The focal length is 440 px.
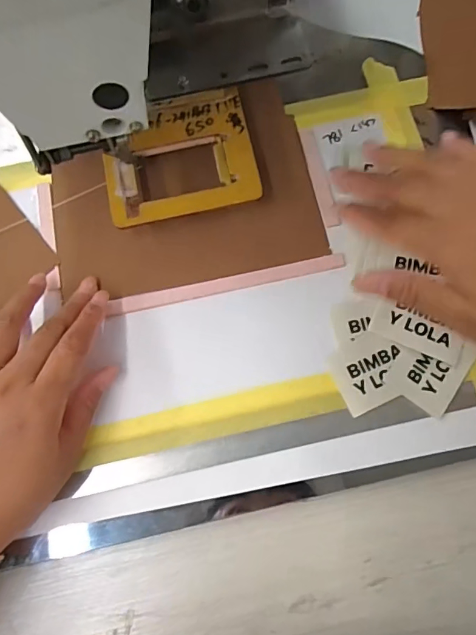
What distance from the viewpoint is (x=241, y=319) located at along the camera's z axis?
0.296 m

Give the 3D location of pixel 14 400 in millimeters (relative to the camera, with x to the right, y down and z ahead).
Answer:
(-120, 45, 238)

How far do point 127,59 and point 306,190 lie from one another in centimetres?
16.3

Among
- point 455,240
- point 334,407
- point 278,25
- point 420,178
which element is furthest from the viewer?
point 278,25

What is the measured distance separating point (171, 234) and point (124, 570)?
225mm

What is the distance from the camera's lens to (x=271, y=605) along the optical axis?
271 mm

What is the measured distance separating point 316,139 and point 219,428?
8.93 inches

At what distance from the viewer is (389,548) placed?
27.5 cm

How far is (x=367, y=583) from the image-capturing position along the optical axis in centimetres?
27.1

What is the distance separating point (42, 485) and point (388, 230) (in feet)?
0.794

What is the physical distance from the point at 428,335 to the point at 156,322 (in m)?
0.177

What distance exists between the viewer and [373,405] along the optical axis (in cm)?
27.7

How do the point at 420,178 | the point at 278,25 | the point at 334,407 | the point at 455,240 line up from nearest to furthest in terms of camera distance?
the point at 455,240 < the point at 420,178 < the point at 334,407 < the point at 278,25

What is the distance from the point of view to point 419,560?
0.273 m

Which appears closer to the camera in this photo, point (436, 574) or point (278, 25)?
point (436, 574)

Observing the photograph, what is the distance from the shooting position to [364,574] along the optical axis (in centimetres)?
27.2

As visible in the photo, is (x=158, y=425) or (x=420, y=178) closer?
(x=420, y=178)

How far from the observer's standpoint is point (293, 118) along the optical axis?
0.344 m

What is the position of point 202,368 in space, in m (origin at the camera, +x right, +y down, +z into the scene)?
(-0.023, 0.033, 0.285)

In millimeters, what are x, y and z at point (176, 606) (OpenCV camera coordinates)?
(-38, 179, 275)

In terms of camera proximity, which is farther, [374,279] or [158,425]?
[158,425]

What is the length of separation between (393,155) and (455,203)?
0.184 feet

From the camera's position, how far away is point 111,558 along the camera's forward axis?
0.922 ft
